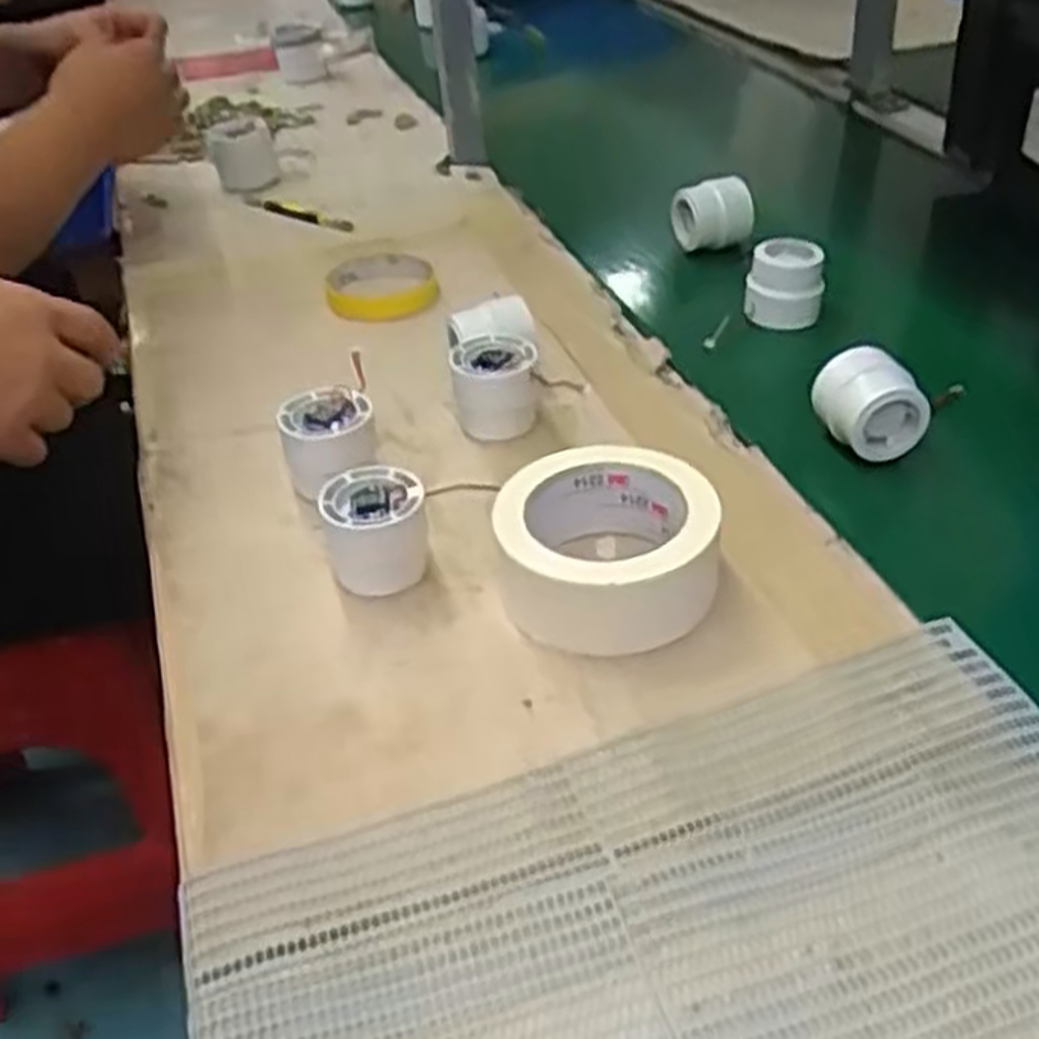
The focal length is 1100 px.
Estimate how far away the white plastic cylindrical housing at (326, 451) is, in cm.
63.8
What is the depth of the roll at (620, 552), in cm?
54.6
